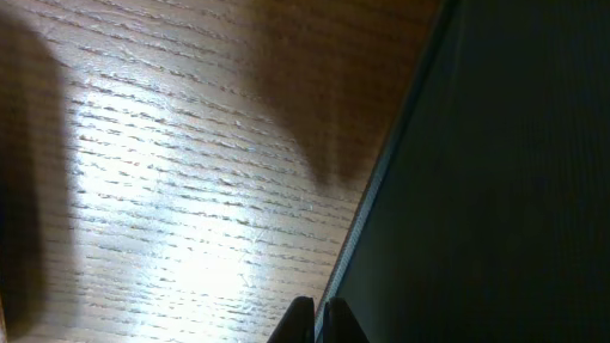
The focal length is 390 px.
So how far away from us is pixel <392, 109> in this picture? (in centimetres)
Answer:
Around 10.7 centimetres
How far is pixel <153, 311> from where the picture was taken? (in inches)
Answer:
Around 5.2 inches
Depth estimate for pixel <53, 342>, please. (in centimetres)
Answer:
Around 13.3 centimetres
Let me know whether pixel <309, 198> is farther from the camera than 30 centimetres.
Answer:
No
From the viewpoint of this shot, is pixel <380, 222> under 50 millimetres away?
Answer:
No
